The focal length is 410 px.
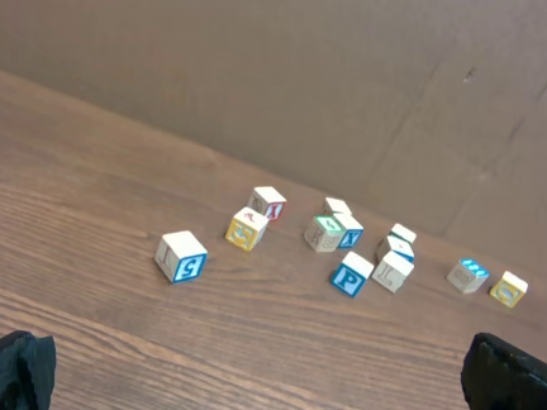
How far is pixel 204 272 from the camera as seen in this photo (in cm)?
37.5

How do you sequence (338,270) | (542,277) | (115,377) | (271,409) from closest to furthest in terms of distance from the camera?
(115,377) < (271,409) < (338,270) < (542,277)

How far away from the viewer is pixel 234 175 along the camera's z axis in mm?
569

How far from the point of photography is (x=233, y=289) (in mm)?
372

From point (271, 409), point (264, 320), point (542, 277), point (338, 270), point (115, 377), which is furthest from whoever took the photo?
point (542, 277)

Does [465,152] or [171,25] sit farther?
[465,152]

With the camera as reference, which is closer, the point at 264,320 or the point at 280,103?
the point at 264,320

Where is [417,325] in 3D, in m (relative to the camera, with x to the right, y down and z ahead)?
(0.149, 0.126, 0.437)

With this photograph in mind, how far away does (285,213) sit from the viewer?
532 mm

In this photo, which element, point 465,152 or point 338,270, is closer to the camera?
point 338,270

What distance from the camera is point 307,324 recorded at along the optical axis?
371mm

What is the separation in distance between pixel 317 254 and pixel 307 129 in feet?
0.702

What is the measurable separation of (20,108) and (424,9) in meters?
0.522

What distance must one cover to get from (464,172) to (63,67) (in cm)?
61.3

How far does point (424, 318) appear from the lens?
454 mm

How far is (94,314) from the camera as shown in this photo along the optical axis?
288mm

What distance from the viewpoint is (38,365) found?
8.7 centimetres

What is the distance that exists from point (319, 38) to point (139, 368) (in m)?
0.461

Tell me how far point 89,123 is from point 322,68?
0.323 meters

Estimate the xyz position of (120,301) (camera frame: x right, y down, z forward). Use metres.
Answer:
(-0.118, 0.075, 0.307)

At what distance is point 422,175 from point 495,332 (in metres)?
0.242

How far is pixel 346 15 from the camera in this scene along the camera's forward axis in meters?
0.538

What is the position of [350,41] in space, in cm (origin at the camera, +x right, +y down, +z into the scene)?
(10.0, -21.5, 55.1)
